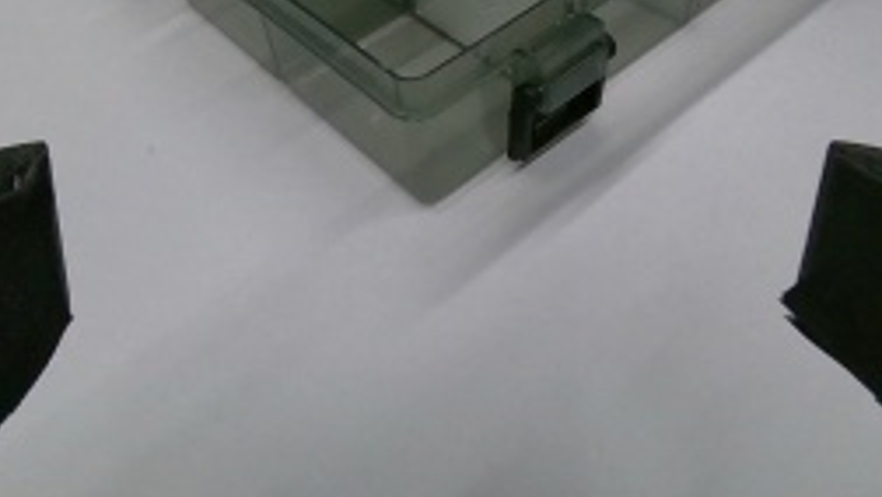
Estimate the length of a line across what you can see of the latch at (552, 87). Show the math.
Real size ≈ 2.8 cm
Edge pixels: (512, 118), (613, 43)
Size in pixels = √((613 − 512)² + (118 − 43)²) = 126 px
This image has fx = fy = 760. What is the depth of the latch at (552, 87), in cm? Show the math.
Depth = focal length × real size / size in pixels = 760 × 2.8 / 126 = 16.9 cm
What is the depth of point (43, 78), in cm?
24.0
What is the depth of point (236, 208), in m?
0.19
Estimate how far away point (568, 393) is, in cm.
14.7
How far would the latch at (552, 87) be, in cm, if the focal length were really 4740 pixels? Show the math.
Depth = focal length × real size / size in pixels = 4740 × 2.8 / 126 = 105.3 cm
